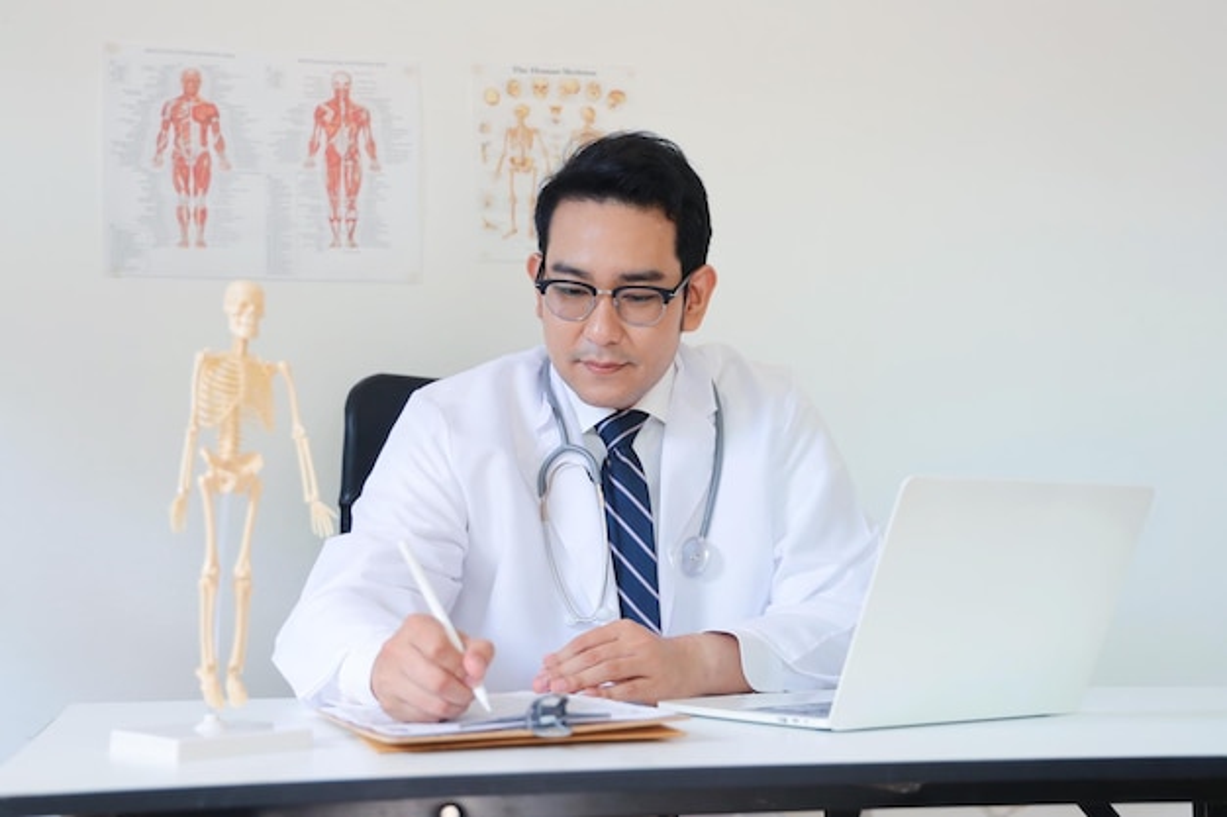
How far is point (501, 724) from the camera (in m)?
1.407
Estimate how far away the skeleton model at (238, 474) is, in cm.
138.5
